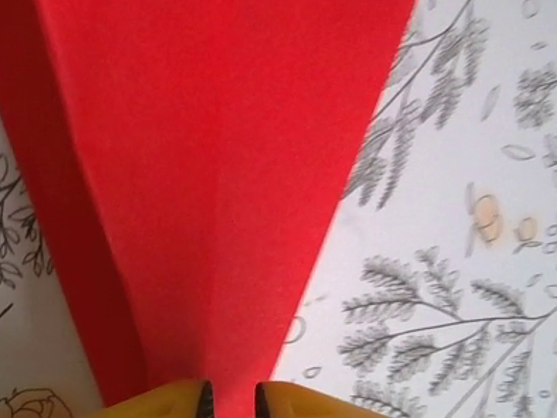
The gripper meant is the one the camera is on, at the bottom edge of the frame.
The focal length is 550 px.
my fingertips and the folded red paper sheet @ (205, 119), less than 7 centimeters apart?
Yes.
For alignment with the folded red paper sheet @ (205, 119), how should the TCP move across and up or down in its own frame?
0.5 centimeters to the left and 4.0 centimeters up.
